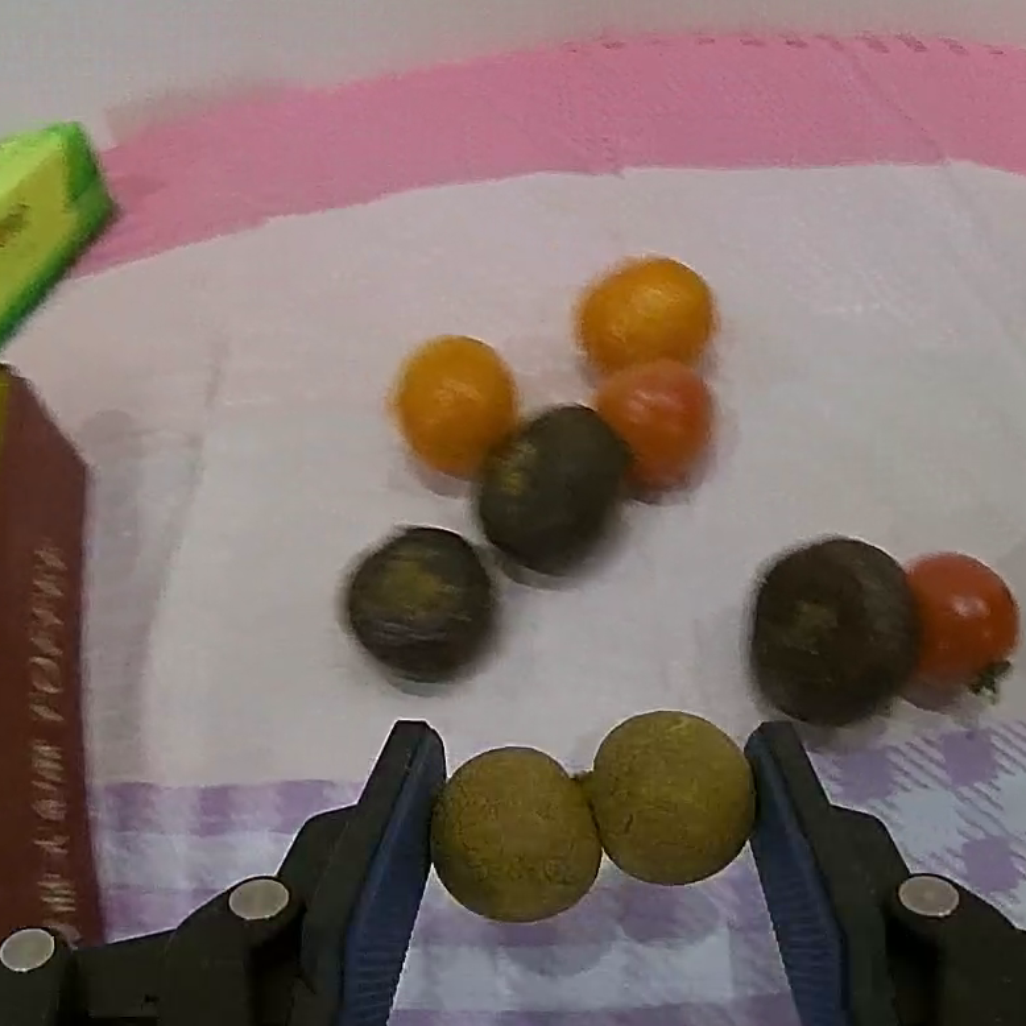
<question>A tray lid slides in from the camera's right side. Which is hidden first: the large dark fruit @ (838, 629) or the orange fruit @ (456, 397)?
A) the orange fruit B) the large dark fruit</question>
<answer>B</answer>
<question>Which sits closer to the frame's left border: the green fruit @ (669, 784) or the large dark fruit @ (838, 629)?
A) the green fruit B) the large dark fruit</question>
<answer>A</answer>
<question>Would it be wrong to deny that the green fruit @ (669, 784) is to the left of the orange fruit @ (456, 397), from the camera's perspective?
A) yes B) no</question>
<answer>B</answer>
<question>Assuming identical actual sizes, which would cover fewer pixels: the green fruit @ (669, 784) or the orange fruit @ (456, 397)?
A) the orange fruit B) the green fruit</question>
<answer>A</answer>
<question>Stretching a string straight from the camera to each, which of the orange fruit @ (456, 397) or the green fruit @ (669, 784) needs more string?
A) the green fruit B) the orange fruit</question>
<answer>B</answer>
